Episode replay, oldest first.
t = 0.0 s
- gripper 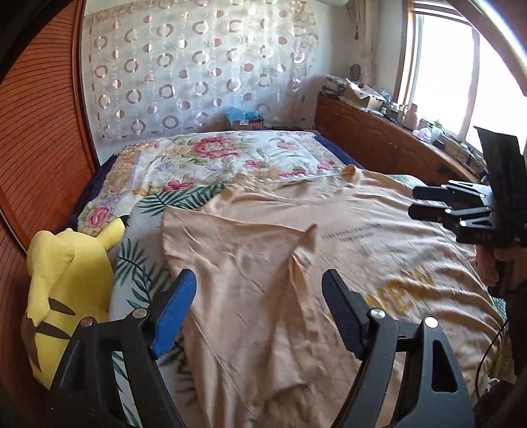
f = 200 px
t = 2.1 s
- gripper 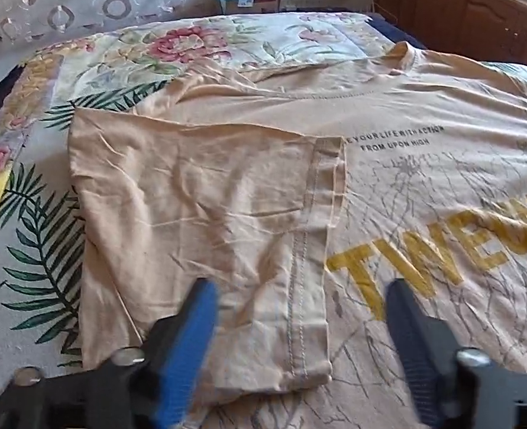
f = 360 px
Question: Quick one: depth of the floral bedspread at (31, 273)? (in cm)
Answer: 18.8 cm

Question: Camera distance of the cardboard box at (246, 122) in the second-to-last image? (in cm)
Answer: 167.3 cm

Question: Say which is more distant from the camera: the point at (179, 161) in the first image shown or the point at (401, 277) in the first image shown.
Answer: The point at (179, 161) in the first image shown

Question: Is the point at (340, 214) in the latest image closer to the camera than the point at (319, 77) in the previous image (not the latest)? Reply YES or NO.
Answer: YES

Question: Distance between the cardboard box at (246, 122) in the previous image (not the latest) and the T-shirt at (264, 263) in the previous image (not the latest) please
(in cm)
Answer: 173.3 cm

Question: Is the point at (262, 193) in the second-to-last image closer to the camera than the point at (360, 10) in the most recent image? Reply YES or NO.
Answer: YES

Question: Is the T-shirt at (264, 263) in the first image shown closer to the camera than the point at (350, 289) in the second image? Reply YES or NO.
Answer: NO

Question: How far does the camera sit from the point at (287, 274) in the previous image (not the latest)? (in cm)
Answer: 20.6 cm

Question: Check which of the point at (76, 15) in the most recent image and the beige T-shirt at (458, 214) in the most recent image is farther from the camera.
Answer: The point at (76, 15) in the most recent image

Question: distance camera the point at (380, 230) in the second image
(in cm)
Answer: 20.9 cm

